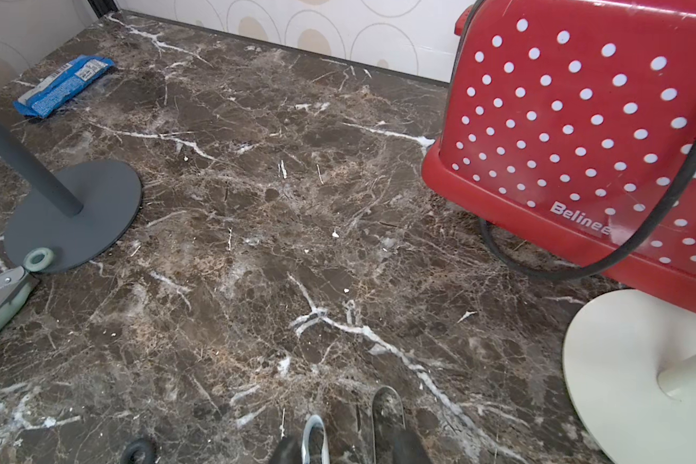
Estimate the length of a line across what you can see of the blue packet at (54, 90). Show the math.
Actual span ≈ 12.4 cm
Edges: (22, 114), (99, 57)
Apparent span = √((99 − 22)² + (114 − 57)²) = 96 px
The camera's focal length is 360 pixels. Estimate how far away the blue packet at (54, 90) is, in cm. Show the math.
Depth = focal length × actual span / apparent span = 360 × 12.4 / 96 = 46.5 cm
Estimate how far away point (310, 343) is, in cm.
28.9
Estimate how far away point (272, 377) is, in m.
0.28
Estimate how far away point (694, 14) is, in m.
0.17
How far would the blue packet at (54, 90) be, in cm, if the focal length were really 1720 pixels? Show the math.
Depth = focal length × actual span / apparent span = 1720 × 12.4 / 96 = 222.2 cm
